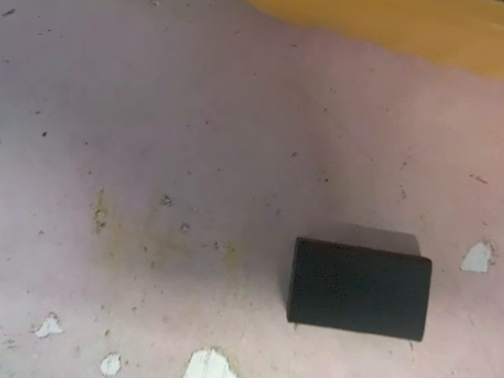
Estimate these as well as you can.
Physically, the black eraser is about 1.7 inches in length.
